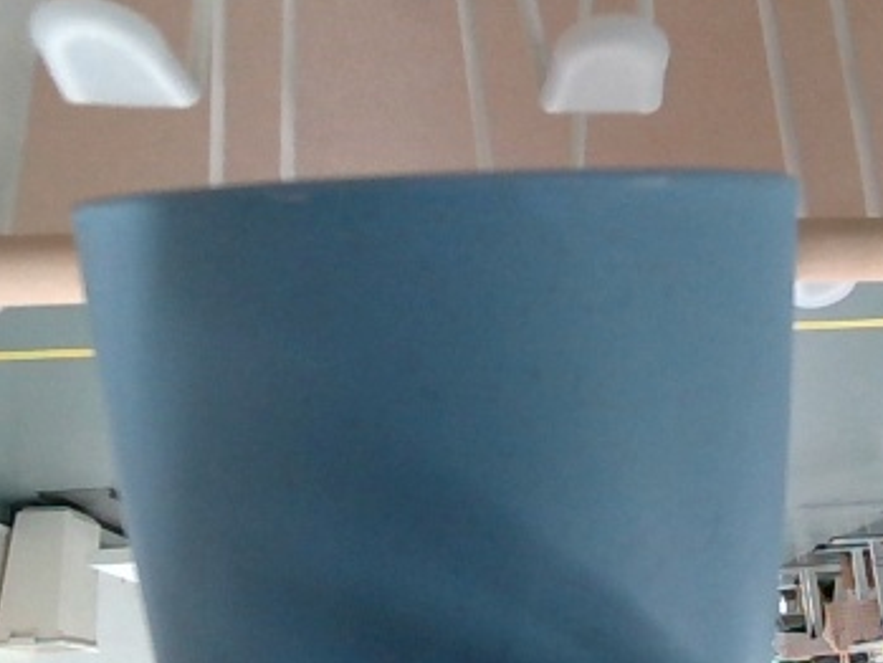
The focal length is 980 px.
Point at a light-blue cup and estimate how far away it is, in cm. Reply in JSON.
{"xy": [451, 426], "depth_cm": 8.6}
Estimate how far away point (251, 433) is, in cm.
8.8
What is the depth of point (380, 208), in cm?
8.2
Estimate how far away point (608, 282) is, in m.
0.087
